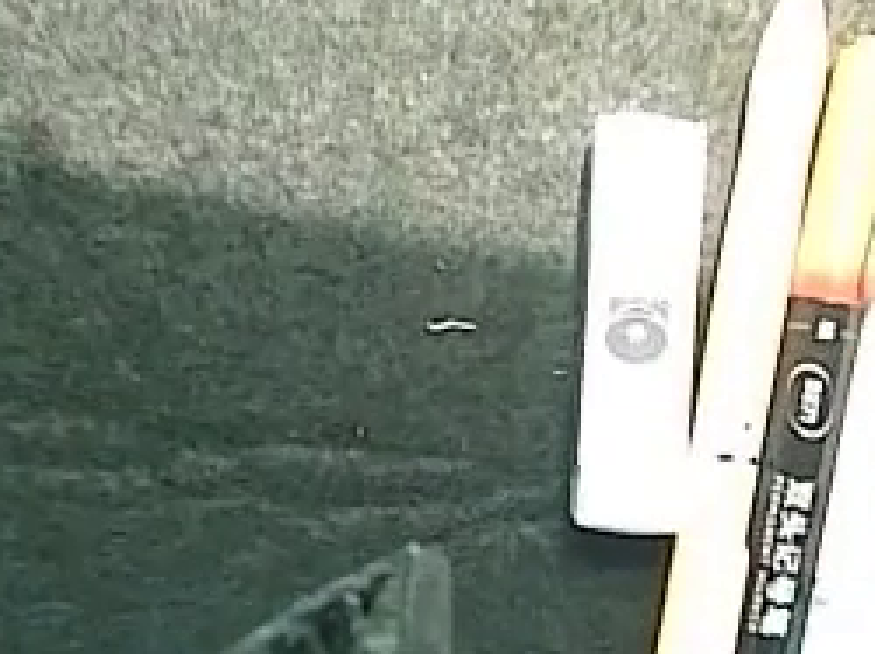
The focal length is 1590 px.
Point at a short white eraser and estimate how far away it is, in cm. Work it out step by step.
Position in the image: (635, 372)
Opposite edges: (628, 532), (648, 113)
Size in the image = √((648 - 628)² + (532 - 113)²) = 419 px
True size ≈ 6.4 cm
Distance = focal length × true size / size in the image = 1590 × 6.4 / 419 = 24.3 cm
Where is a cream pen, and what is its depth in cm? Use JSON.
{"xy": [743, 393], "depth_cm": 24.2}
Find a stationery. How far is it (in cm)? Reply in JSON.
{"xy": [817, 456], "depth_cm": 24.1}
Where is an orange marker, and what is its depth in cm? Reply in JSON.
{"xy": [806, 564], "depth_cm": 23.9}
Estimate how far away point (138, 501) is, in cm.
24.5
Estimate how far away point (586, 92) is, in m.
0.25
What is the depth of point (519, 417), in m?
0.25
